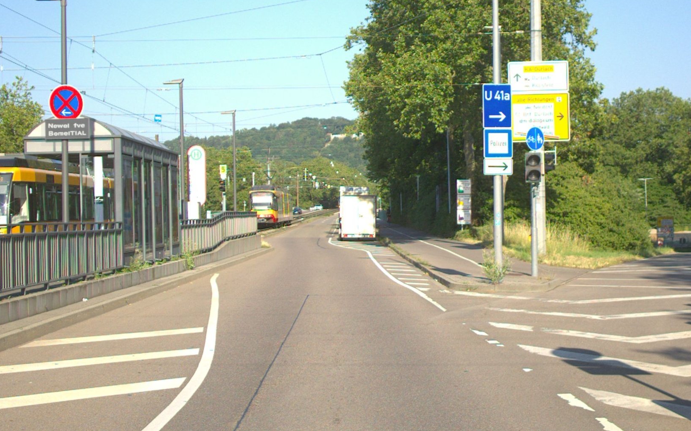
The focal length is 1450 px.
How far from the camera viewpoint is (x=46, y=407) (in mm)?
12334

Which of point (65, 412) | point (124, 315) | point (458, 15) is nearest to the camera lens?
point (65, 412)

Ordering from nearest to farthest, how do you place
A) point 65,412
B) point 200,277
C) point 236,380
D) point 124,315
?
1. point 65,412
2. point 236,380
3. point 124,315
4. point 200,277

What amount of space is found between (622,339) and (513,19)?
41737 mm

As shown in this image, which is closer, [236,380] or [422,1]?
[236,380]

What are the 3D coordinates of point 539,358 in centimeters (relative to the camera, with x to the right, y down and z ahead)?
(224, 165, 1680)

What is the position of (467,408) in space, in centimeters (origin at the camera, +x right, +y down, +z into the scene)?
(104, 163, 1234)

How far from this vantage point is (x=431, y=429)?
36.5 ft

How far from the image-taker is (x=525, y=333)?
67.7 ft

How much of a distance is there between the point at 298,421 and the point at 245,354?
5.75m

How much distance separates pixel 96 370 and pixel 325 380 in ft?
8.51

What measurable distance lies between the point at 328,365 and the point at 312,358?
0.86 meters

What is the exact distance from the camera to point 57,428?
36.6ft

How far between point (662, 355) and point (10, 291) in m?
8.03

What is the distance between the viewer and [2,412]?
12005 millimetres

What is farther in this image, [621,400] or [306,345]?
[306,345]

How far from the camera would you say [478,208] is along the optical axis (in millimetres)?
74021

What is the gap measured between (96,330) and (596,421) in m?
10.7

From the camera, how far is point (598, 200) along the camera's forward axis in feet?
249

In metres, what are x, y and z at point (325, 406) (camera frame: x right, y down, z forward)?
(-0.17, 1.64, 12.51)

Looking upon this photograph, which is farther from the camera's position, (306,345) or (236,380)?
(306,345)

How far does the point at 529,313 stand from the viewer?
24905 mm

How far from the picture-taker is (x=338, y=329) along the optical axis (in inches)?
847
